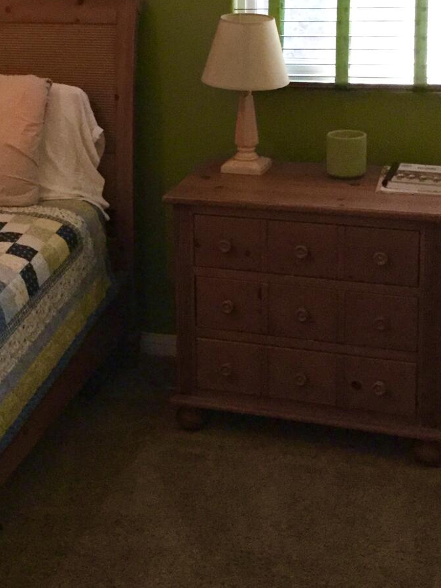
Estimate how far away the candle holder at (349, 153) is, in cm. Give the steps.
Opposite edges: (346, 129), (346, 178)
True size ≈ 14.1 cm
Size in the image = 178 - 129 = 49 px
Focal length ≈ 1170 px
Depth = focal length * true size / size in the image = 1170 * 14.1 / 49 = 336.7 cm
